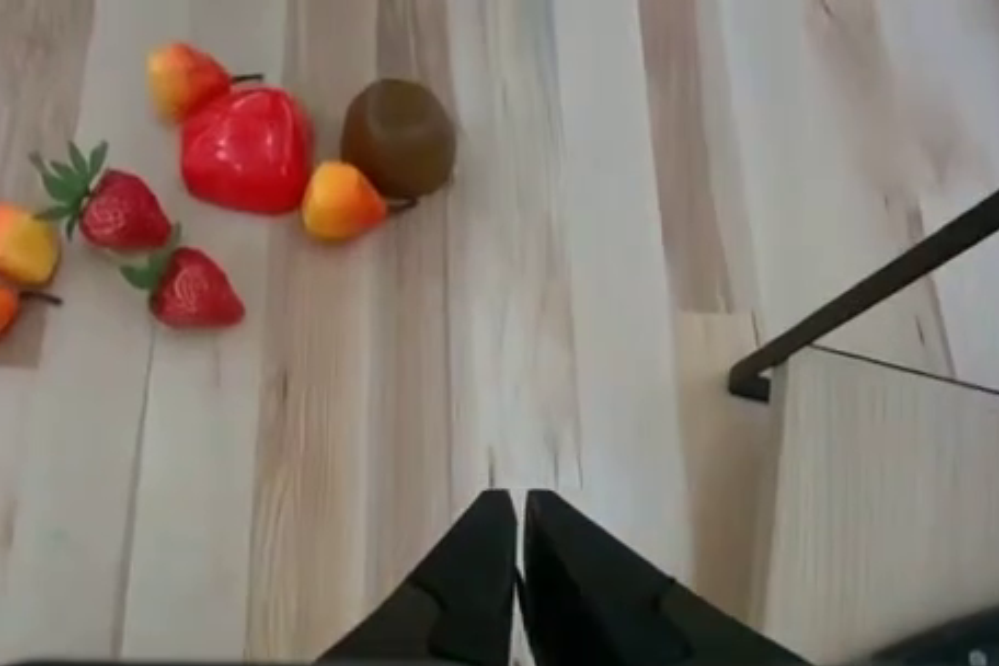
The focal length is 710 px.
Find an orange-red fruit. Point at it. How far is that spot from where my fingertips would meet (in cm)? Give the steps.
Where the fingertips would meet: at (521, 516), depth ≈ 10.9 cm
Orange-red fruit: at (342, 207), depth ≈ 28.8 cm
Ahead = object depth - fingertip depth = 28.8 - 10.9 = 17.9 cm
Right of the fingertips ≈ -5.5 cm
Down from the fingertips ≈ -9.5 cm
Straight-line distance = √(ahead² + right² + down²) = √(17.9² + (-5.5)² + (-9.5)²) = 21.0 cm
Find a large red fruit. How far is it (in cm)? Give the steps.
Location: (248, 139)
Edges: (182, 151), (312, 151)
Size in pixels = 312 - 182 = 130 px
Actual size ≈ 5.3 cm
Depth = focal length × actual size / size in pixels = 710 × 5.3 / 130 = 28.9 cm
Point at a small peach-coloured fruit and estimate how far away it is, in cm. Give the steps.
Location: (16, 239)
Edges: (0, 275), (32, 213)
Size in pixels = √((32 - 0)² + (275 - 213)²) = 70 px
Actual size ≈ 2.7 cm
Depth = focal length × actual size / size in pixels = 710 × 2.7 / 70 = 27.4 cm
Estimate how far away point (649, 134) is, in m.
0.340
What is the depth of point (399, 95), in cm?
29.9
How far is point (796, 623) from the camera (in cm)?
23.7
